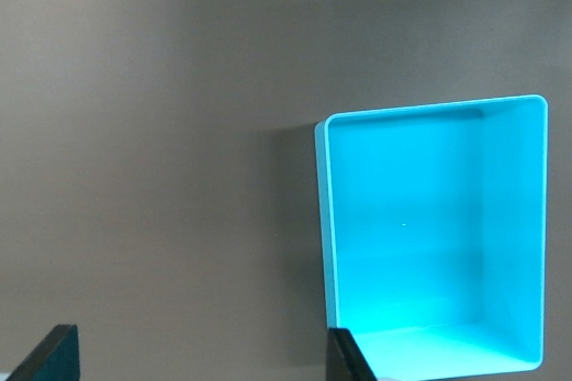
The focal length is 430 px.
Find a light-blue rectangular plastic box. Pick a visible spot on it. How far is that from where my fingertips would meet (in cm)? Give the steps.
Where the fingertips would meet: pixel (206, 337), depth ≈ 16.4 cm
Light-blue rectangular plastic box: pixel (528, 226), depth ≈ 49.0 cm
Ahead = object depth - fingertip depth = 49.0 - 16.4 = 32.6 cm
Right of the fingertips ≈ 35.3 cm
Down from the fingertips ≈ -0.9 cm
Total distance = √(ahead² + right² + down²) = √(32.6² + 35.3² + (-0.9)²) = 48.1 cm
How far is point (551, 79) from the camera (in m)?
0.541
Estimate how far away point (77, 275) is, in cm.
56.9
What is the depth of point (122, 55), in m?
0.530
